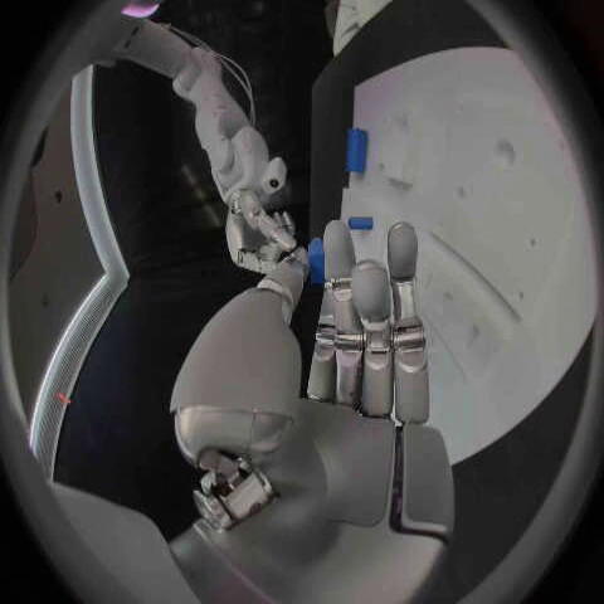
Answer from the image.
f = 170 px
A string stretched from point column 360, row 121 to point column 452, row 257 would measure 23.7 cm.
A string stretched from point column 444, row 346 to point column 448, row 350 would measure 0.6 cm.
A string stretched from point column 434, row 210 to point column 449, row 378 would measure 13.5 cm.
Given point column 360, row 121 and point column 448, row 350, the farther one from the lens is point column 360, row 121.
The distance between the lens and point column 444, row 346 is 13.7 cm.
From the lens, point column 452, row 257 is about 11.8 cm away.
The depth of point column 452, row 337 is 12.2 cm.
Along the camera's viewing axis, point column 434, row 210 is 13.0 cm out.
